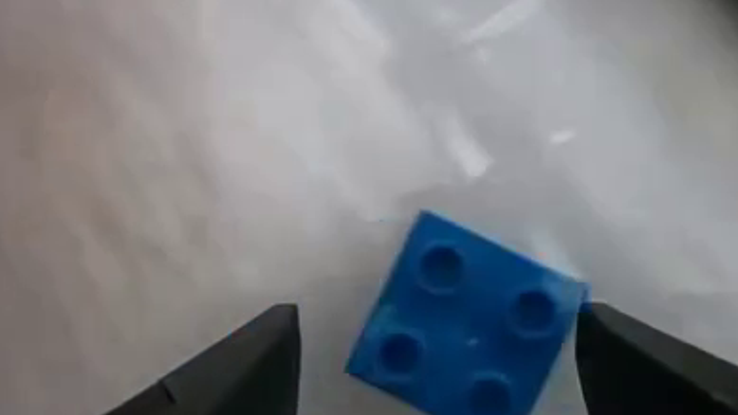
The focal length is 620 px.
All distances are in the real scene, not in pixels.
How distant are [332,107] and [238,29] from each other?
0.026 m

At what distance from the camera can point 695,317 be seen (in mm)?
115

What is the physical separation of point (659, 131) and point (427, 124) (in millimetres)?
44

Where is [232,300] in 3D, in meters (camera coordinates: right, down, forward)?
(-0.028, 0.019, 0.128)

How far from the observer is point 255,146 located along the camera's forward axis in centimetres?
12.9

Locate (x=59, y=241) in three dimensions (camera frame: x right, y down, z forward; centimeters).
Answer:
(-6.7, 0.7, 13.4)

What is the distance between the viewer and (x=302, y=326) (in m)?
0.125

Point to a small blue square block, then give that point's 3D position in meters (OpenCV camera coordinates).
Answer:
[465,330], at (0.016, 0.020, 0.102)

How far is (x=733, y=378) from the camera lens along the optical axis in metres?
0.074

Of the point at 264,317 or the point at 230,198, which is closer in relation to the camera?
the point at 264,317

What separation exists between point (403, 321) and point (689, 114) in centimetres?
6.8

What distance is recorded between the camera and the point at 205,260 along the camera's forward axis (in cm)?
12.9

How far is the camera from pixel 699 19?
118 mm

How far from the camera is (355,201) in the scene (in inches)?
4.93

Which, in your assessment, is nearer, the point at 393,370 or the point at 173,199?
the point at 393,370

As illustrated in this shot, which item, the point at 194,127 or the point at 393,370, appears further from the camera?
the point at 194,127

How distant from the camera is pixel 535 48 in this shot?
0.400 ft

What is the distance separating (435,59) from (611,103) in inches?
1.39
